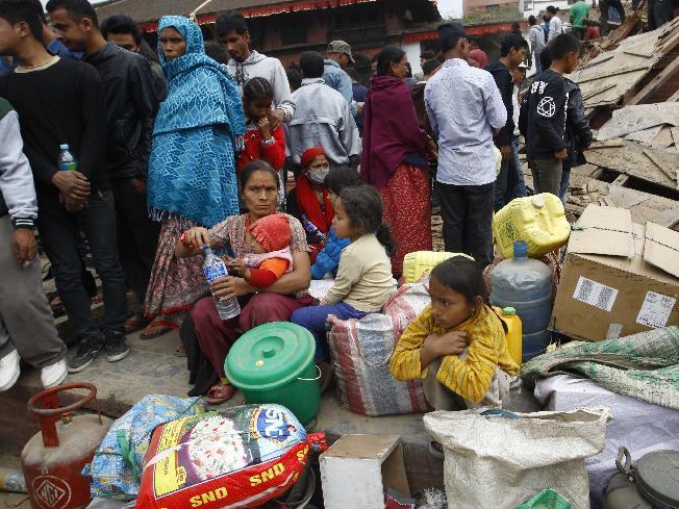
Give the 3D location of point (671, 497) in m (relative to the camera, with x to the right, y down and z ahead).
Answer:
(1.17, 0.86, 1.92)

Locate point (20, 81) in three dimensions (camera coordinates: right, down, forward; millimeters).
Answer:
(-1807, -985, 3370)

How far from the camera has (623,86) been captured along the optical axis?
26.7 ft

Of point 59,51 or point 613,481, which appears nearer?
point 613,481

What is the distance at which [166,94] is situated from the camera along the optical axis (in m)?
3.84

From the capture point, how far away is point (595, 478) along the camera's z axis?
2.41m

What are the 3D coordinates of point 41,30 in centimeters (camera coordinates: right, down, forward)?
(-170, -128, 338)

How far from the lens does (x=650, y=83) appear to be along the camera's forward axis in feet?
27.4

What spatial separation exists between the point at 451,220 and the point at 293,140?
148cm

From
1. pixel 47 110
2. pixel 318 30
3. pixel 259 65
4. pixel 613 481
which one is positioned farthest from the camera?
pixel 318 30

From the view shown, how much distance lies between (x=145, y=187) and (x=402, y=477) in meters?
2.50

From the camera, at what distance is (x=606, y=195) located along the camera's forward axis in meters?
5.96

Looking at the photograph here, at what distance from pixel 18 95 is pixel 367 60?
7.27 m

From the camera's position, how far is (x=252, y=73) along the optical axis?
445 cm

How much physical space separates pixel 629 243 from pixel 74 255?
334 cm

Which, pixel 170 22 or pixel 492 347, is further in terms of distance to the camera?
pixel 170 22

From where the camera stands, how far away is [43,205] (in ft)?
11.7

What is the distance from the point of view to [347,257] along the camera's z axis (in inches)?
121

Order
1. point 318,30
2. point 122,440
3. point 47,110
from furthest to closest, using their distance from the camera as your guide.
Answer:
point 318,30 > point 47,110 > point 122,440

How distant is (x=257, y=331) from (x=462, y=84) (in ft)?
8.02

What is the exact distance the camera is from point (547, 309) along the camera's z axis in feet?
10.8

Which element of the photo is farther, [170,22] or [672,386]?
[170,22]

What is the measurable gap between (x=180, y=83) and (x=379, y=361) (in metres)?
2.22
